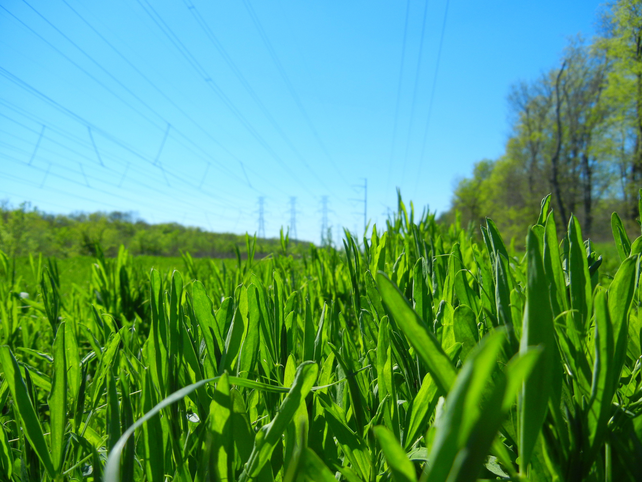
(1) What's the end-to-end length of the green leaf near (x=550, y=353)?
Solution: 10.0 cm
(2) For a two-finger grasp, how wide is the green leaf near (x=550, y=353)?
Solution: 1.7 cm
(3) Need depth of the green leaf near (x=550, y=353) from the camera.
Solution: 18.7 cm
